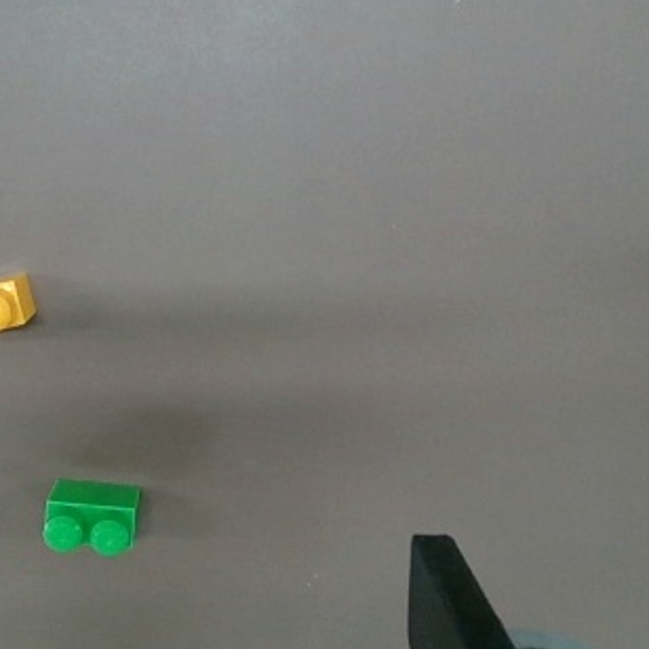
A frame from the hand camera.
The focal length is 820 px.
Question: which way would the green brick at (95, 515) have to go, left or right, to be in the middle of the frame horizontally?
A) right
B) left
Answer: A)

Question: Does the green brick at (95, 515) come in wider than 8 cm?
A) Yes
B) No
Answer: B)

